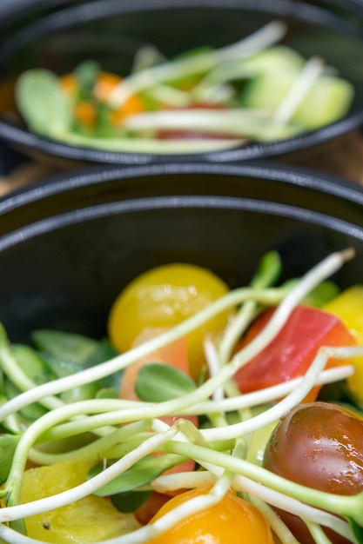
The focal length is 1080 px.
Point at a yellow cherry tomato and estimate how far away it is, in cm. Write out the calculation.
Position in the image: (168, 307)
Opposite edges: (109, 318), (227, 291)
Span in the image = √((227 − 109)² + (318 − 291)²) = 121 px
Actual span ≈ 2.4 cm
Depth = focal length × actual span / span in the image = 1080 × 2.4 / 121 = 21.4 cm
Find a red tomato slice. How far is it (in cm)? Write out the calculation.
Position in the image: (292, 348)
Opposite edges: (235, 381), (339, 321)
Span in the image = √((339 − 235)² + (381 − 321)²) = 120 px
Actual span ≈ 2.2 cm
Depth = focal length × actual span / span in the image = 1080 × 2.2 / 120 = 19.8 cm
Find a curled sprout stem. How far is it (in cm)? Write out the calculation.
Position in the image: (196, 63)
Opposite edges: (109, 97), (285, 29)
Span in the image = √((285 − 109)² + (97 − 29)²) = 189 px
Actual span ≈ 5.7 cm
Depth = focal length × actual span / span in the image = 1080 × 5.7 / 189 = 32.6 cm
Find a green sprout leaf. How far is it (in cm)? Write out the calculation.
Position in the image: (136, 474)
Opposite edges: (95, 492), (182, 458)
Span in the image = √((182 − 95)² + (492 − 458)²) = 93 px
Actual span ≈ 1.5 cm
Depth = focal length × actual span / span in the image = 1080 × 1.5 / 93 = 17.4 cm
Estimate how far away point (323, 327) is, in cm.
19.6
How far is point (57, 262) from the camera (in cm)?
21.4
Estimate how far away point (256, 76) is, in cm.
32.0
